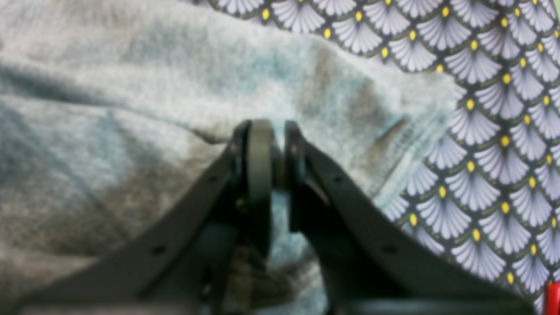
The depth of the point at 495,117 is 16.9 cm.
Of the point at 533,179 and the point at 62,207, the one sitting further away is the point at 533,179.
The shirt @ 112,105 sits 10.7 cm from the camera.
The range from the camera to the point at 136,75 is 11.4 cm.
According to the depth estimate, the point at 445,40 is 17.6 cm from the camera.
